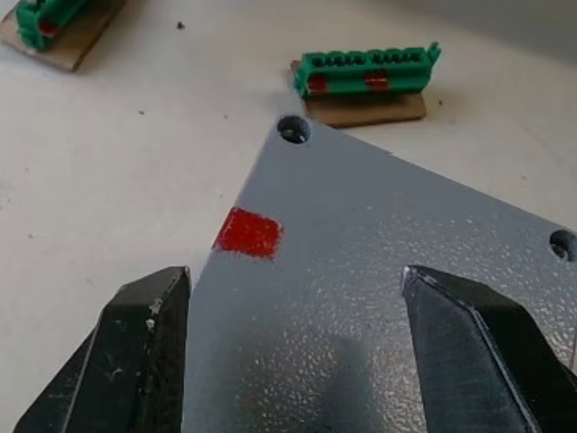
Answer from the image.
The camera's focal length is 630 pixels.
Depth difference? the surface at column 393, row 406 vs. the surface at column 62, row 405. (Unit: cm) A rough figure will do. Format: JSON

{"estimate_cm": 5}

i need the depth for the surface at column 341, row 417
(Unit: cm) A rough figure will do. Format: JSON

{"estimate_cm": 11}

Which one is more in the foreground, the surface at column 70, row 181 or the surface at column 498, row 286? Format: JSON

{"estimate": "surface at column 498, row 286"}

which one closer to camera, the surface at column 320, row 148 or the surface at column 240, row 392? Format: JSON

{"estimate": "surface at column 240, row 392"}

